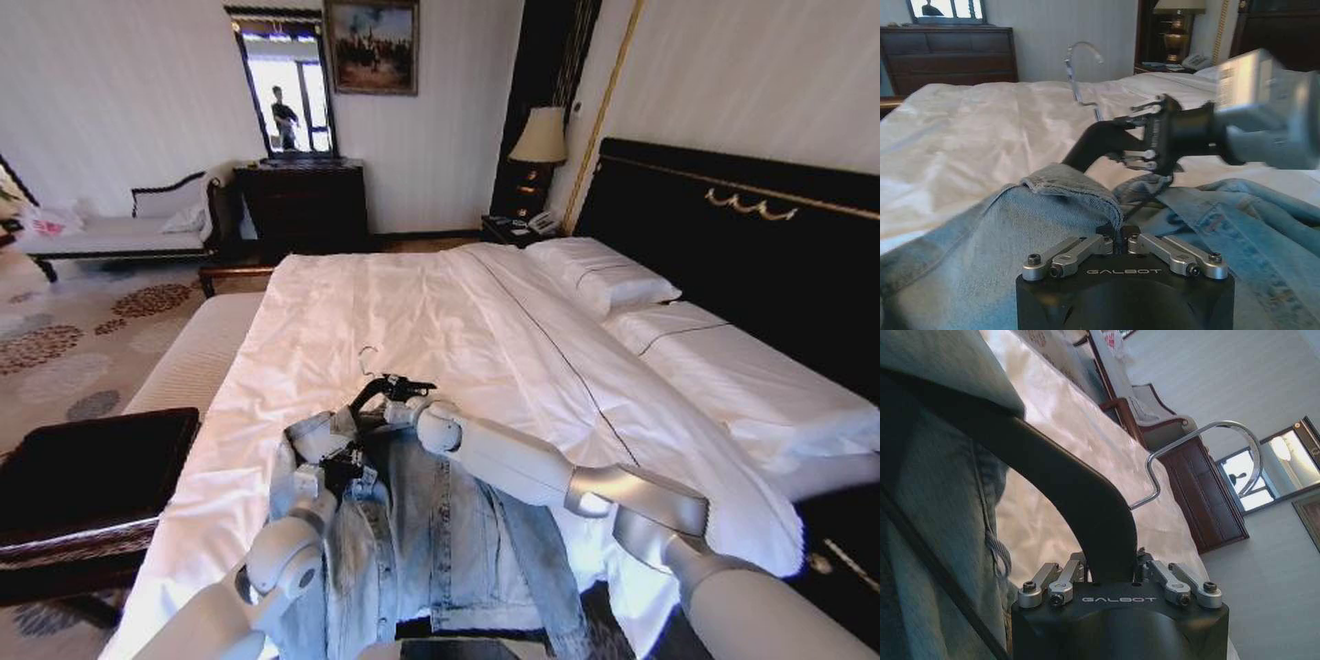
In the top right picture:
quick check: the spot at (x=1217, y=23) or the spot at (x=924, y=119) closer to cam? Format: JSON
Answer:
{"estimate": "spot at (x=924, y=119)"}
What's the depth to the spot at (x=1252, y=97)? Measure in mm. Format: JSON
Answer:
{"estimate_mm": 184}
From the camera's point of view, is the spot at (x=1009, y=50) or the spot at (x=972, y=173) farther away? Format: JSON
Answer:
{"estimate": "spot at (x=1009, y=50)"}
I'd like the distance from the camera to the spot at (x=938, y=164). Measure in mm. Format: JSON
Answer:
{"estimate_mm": 599}
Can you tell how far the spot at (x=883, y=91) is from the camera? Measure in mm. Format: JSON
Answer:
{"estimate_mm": 2657}
